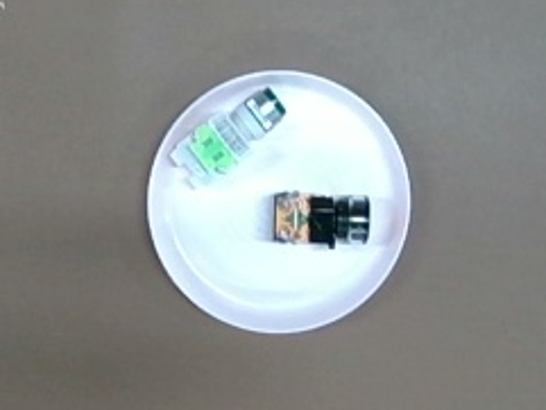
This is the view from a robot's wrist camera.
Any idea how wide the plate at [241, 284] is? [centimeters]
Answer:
18.6 cm wide.
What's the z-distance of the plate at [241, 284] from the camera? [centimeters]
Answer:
64.3 cm or so.
